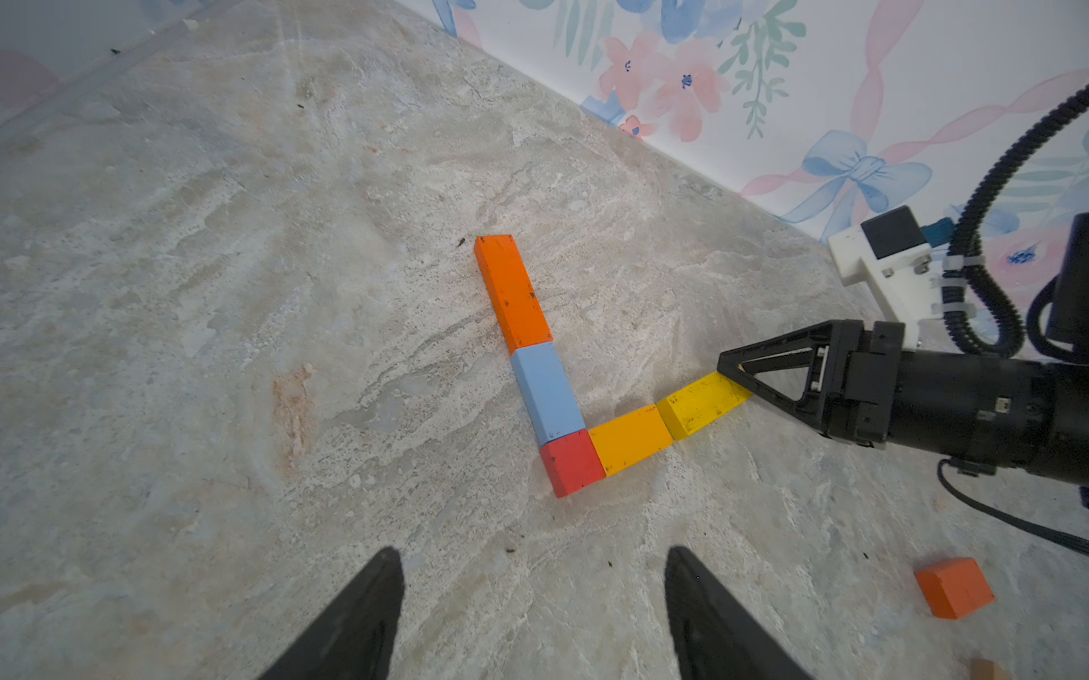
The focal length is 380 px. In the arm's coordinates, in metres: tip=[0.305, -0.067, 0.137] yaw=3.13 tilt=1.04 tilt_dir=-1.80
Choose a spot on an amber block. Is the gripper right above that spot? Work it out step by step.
Amber block: at (629, 438)
Where the gripper would land: (452, 573)
Gap right in the picture ~ 0.105 m
Gap up in the picture ~ 0.073 m
Picture right, in the arm's axes = (cos(yaw), sin(yaw)) = (cos(3.13), sin(3.13)) = (-1.000, 0.012)
Picture up, in the arm's axes = (-sin(yaw), cos(yaw)) = (-0.012, -1.000)
Move = gap right * picture right + gap up * picture up = 0.105 * (-1.000, 0.012) + 0.073 * (-0.012, -1.000) = (-0.106, -0.072) m
New position = tip + move = (0.305, -0.067) + (-0.106, -0.072) = (0.199, -0.139) m
Distance to move = sqrt((-0.106)**2 + (-0.072)**2) = 0.128 m
Lined up (within 0.02 m)? 0.128 >= 0.02, so no
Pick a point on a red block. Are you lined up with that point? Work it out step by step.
Red block: at (570, 462)
Where the gripper would land: (452, 573)
Gap right in the picture ~ 0.061 m
Gap up in the picture ~ 0.055 m
Picture right, in the arm's axes = (cos(yaw), sin(yaw)) = (cos(3.13), sin(3.13)) = (-1.000, 0.012)
Picture up, in the arm's axes = (-sin(yaw), cos(yaw)) = (-0.012, -1.000)
Move = gap right * picture right + gap up * picture up = 0.061 * (-1.000, 0.012) + 0.055 * (-0.012, -1.000) = (-0.062, -0.054) m
New position = tip + move = (0.305, -0.067) + (-0.062, -0.054) = (0.243, -0.121) m
Distance to move = sqrt((-0.062)**2 + (-0.054)**2) = 0.082 m
Lined up (within 0.02 m)? 0.082 >= 0.02, so no
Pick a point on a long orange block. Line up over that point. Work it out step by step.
Long orange block: at (513, 292)
Where the gripper would land: (452, 573)
Gap right in the picture ~ 0.021 m
Gap up in the picture ~ 0.162 m
Picture right, in the arm's axes = (cos(yaw), sin(yaw)) = (cos(3.13), sin(3.13)) = (-1.000, 0.012)
Picture up, in the arm's axes = (-sin(yaw), cos(yaw)) = (-0.012, -1.000)
Move = gap right * picture right + gap up * picture up = 0.021 * (-1.000, 0.012) + 0.162 * (-0.012, -1.000) = (-0.023, -0.162) m
New position = tip + move = (0.305, -0.067) + (-0.023, -0.162) = (0.282, -0.229) m
Distance to move = sqrt((-0.023)**2 + (-0.162)**2) = 0.164 m
Lined up before the move (within 0.02 m)? 0.164 >= 0.02, so no
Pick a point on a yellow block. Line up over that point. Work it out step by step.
Yellow block: at (701, 403)
Where the gripper would land: (452, 573)
Gap right in the picture ~ 0.172 m
Gap up in the picture ~ 0.106 m
Picture right, in the arm's axes = (cos(yaw), sin(yaw)) = (cos(3.13), sin(3.13)) = (-1.000, 0.012)
Picture up, in the arm's axes = (-sin(yaw), cos(yaw)) = (-0.012, -1.000)
Move = gap right * picture right + gap up * picture up = 0.172 * (-1.000, 0.012) + 0.106 * (-0.012, -1.000) = (-0.173, -0.104) m
New position = tip + move = (0.305, -0.067) + (-0.173, -0.104) = (0.132, -0.171) m
Distance to move = sqrt((-0.173)**2 + (-0.104)**2) = 0.202 m
Lined up before the move (within 0.02 m)? 0.202 >= 0.02, so no
